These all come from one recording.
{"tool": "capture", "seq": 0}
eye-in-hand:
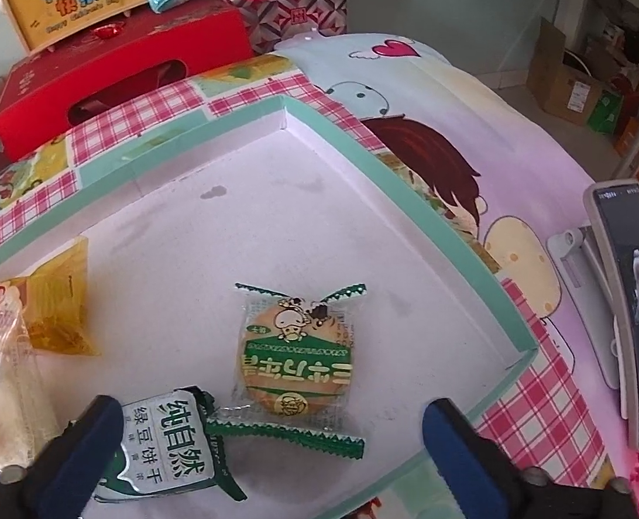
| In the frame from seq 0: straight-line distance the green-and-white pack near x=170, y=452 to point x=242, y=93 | 27.9cm |
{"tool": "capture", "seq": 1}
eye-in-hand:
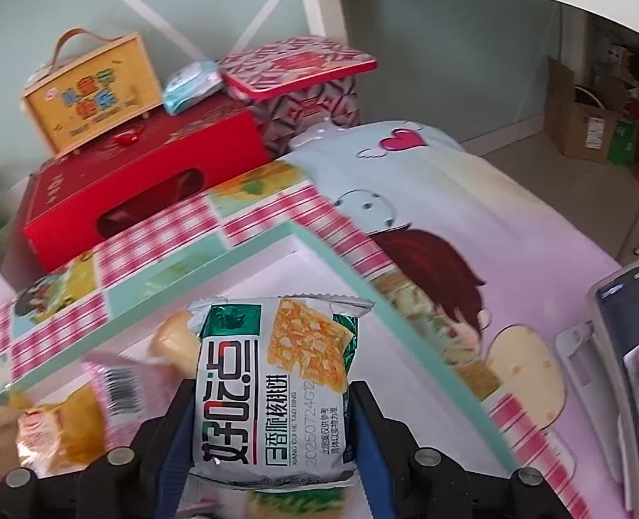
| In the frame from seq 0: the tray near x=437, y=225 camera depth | 18.1cm |
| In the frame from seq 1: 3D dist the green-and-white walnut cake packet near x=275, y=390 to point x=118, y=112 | 53.9cm |
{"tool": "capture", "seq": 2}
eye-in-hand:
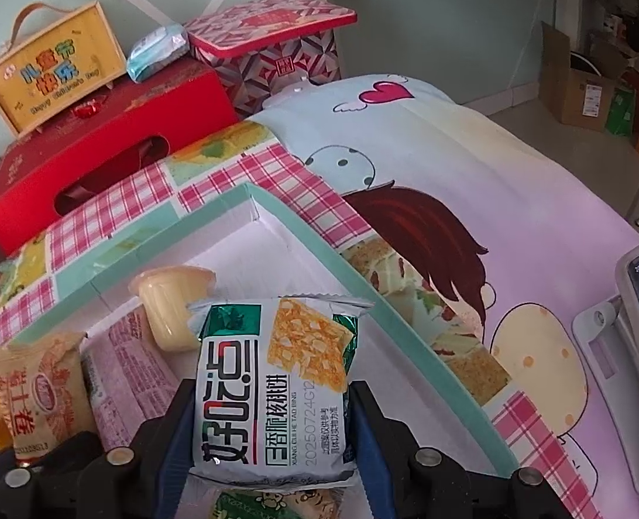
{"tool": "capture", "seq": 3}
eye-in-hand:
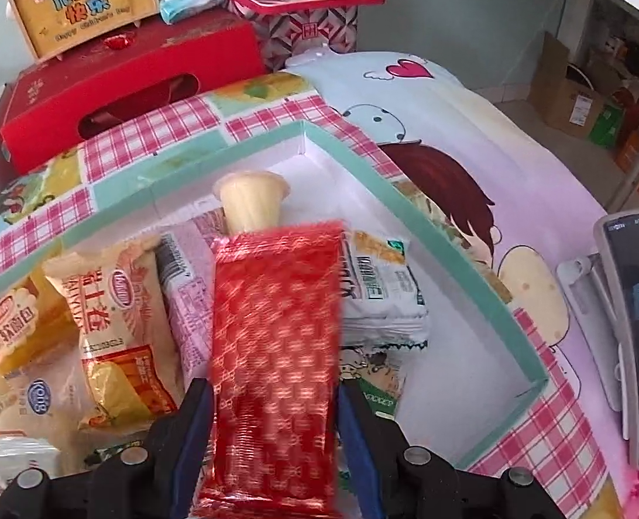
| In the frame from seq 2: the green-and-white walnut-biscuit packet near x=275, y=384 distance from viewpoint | 10.4cm |
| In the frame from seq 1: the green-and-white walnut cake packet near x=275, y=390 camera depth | 10.3cm |
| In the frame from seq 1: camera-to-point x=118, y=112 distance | 46.4cm |
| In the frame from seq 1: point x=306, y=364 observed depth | 10.9cm |
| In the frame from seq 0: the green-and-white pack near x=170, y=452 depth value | 12.0cm |
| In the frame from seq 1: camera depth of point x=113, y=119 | 46.5cm |
